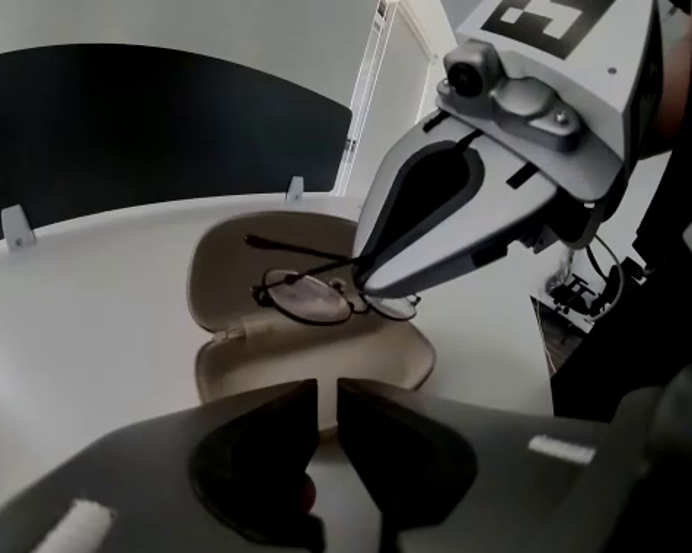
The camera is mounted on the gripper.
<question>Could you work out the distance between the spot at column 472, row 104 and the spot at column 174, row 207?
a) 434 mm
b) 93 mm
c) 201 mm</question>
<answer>a) 434 mm</answer>
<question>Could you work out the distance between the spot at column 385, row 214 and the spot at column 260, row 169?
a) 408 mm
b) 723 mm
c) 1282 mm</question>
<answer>a) 408 mm</answer>
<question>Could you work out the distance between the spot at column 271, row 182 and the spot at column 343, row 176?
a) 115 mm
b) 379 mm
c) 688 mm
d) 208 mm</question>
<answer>c) 688 mm</answer>
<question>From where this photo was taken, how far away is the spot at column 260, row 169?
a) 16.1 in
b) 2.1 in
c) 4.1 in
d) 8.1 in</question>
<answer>a) 16.1 in</answer>
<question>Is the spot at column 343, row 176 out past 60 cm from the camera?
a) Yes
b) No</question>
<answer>a) Yes</answer>
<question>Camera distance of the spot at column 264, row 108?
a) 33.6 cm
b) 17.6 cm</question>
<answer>a) 33.6 cm</answer>
